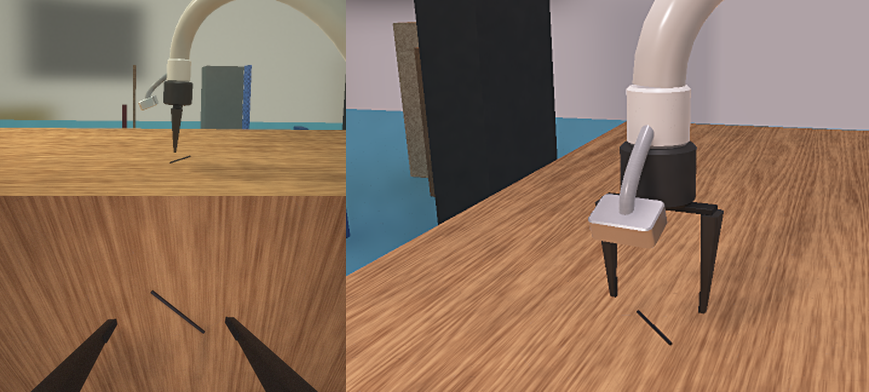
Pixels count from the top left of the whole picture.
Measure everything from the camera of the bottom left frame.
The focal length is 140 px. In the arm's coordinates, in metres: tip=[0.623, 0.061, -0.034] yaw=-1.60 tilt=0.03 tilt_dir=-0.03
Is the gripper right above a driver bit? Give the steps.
Driver bit: at (177, 311)
Spot straight below the gripper: (171, 301)
Offset right in the image ≈ 0.006 m
Offset up in the image ≈ -0.010 m
Image right, in the arm's axes = (cos(yaw), sin(yaw)) = (cos(-1.60), sin(-1.60)) = (-0.029, -1.000)
Image up, in the arm's axes = (-sin(yaw), cos(yaw)) = (1.000, -0.029)
Move = offset right × image right + offset up × image up = 0.006 × (-0.029, -1.000) + (-0.010) × (1.000, -0.029) = (-0.010, -0.006) m
Goal = tip + move = (0.623, 0.061) + (-0.010, -0.006) = (0.613, 0.055) m
Length of the move = √((-0.010)² + (-0.006)²) = 0.012 m
Lined up (within 0.02 m)? 0.012 < 0.02, so yes
